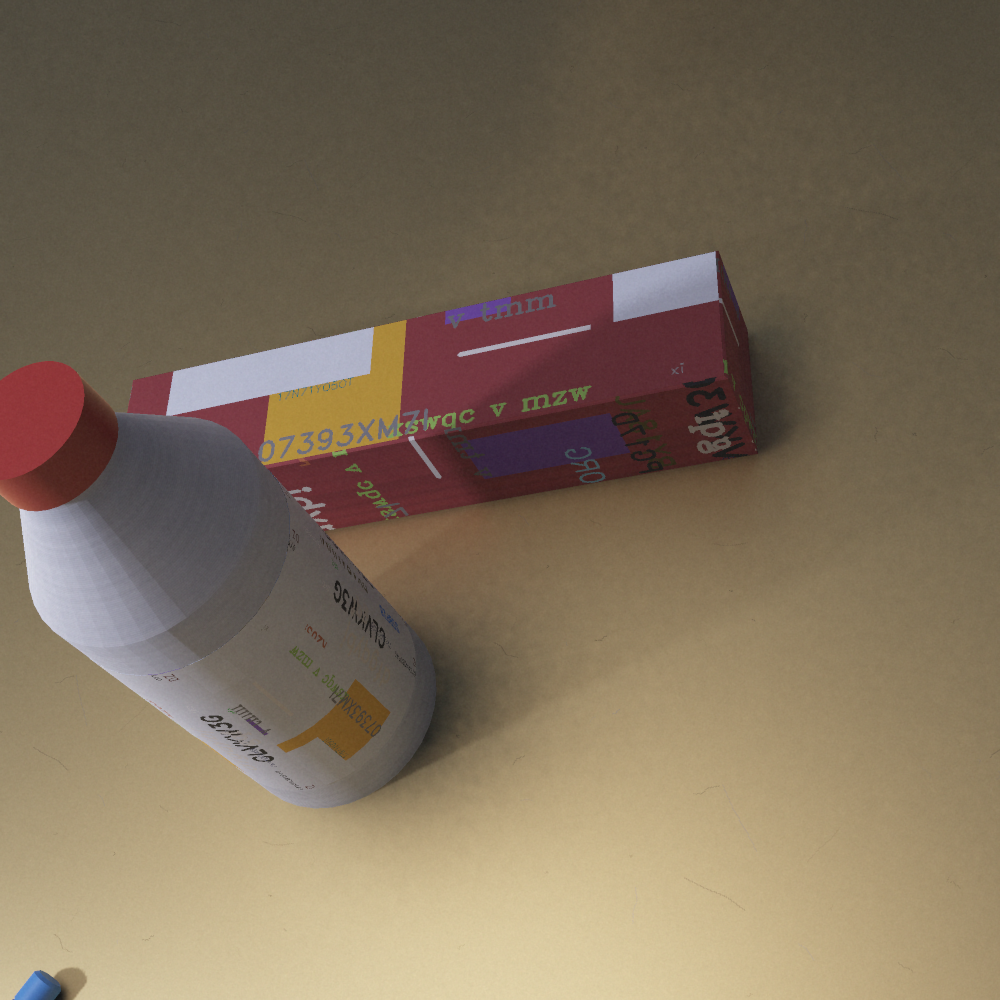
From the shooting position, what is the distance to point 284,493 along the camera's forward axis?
1.201 ft

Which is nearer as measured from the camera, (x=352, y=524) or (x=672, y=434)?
(x=672, y=434)

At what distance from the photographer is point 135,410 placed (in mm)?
476

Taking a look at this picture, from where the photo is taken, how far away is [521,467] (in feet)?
1.447

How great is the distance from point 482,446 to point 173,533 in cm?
12.3

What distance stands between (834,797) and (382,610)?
0.418ft

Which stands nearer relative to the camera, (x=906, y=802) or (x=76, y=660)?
(x=906, y=802)

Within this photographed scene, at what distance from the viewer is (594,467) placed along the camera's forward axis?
440 millimetres

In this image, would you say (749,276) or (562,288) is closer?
(562,288)

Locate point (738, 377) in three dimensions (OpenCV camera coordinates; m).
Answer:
(0.067, -0.034, 0.421)

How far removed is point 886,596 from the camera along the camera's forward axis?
396 mm

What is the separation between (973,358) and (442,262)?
0.606 ft

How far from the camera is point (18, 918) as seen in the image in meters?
0.441

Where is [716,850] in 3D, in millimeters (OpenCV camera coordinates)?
(54, 88, 378)

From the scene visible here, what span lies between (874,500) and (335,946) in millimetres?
189

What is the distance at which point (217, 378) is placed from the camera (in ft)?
1.542

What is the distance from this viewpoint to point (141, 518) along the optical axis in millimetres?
328

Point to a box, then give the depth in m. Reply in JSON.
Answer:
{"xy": [490, 396], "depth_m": 0.427}
